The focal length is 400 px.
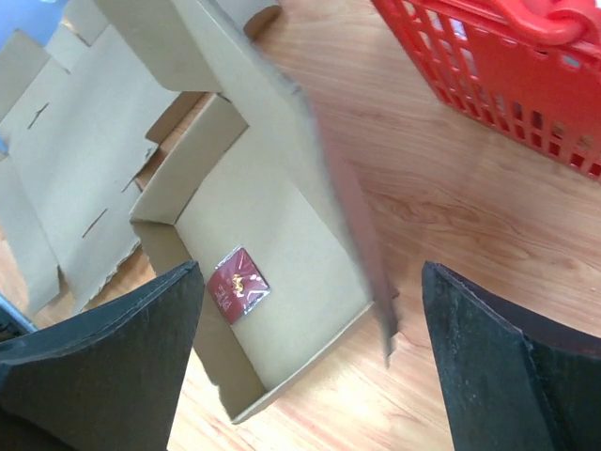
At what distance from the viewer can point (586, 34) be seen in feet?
0.450

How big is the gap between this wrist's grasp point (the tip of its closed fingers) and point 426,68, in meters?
0.238

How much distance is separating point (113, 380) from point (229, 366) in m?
0.354

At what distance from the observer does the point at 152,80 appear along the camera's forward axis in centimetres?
57.8

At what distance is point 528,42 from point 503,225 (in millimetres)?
208

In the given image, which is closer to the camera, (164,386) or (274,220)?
(164,386)

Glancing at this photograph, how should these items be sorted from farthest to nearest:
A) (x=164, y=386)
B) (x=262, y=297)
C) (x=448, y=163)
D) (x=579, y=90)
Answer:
(x=262, y=297), (x=448, y=163), (x=579, y=90), (x=164, y=386)

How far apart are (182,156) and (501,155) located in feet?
1.115

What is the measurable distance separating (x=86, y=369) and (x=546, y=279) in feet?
1.173

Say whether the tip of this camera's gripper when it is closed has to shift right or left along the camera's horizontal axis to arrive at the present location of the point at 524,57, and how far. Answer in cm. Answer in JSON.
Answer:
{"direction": "right", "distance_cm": 11.4}

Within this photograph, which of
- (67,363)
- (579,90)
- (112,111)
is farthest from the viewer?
(112,111)

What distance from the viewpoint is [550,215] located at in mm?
339

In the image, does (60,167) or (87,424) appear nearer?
(87,424)

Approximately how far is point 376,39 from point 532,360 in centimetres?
43.2

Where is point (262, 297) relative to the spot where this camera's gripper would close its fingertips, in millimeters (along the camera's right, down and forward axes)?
(-40, 62, 299)

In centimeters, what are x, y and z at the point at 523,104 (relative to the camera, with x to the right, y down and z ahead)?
(14.6, -7.9, 25.7)

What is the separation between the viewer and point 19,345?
7.6 centimetres

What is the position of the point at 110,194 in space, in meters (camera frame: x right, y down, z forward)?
(-0.270, -0.043, 0.577)

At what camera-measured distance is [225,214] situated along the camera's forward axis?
0.487 metres

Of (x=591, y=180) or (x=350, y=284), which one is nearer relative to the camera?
(x=591, y=180)

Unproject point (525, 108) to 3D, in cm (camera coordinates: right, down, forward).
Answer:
(15.1, -7.8, 26.3)

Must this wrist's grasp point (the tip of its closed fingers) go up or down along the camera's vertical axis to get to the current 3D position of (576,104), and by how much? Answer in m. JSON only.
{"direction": "up", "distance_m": 0.083}

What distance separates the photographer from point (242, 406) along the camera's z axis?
396 mm

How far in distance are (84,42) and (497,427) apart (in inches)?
30.64

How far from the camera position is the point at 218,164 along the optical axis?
50.4cm

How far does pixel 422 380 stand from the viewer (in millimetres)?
364

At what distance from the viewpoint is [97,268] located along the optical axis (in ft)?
1.847
